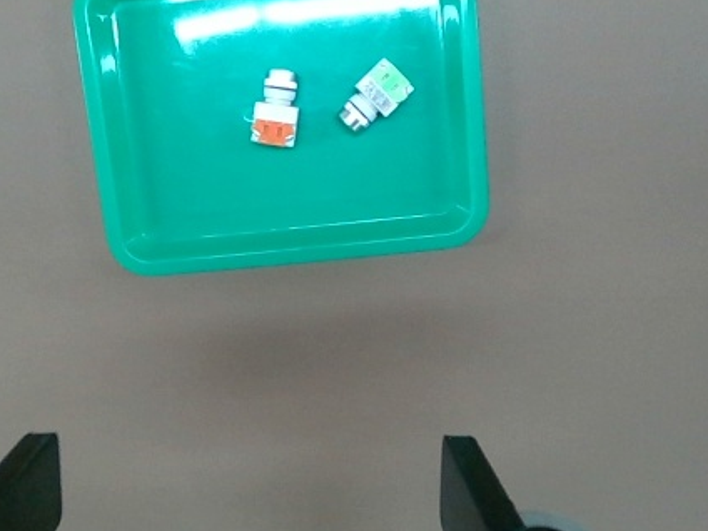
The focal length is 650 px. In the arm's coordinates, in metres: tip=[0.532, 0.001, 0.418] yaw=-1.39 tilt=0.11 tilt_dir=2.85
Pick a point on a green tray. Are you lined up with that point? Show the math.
Green tray: at (191, 167)
Going straight down, the gripper lands at: (306, 188)
Error right in the picture: about -0.104 m
Error up in the picture: about 0.020 m
Picture right, in the arm's axes = (cos(yaw), sin(yaw)) = (cos(-1.39), sin(-1.39)) = (0.180, -0.984)
Picture up, in the arm's axes = (-sin(yaw), cos(yaw)) = (0.984, 0.180)
Move = error right * picture right + error up * picture up = -0.104 * (0.180, -0.984) + 0.020 * (0.984, 0.180) = (0.001, 0.106) m
Target = tip + move = (0.532, 0.001) + (0.001, 0.106) = (0.533, 0.107) m
Distance to move = sqrt(0.001^2 + 0.106^2) = 0.106 m
Lined up (within 0.02 m)? 0.106 >= 0.02, so no
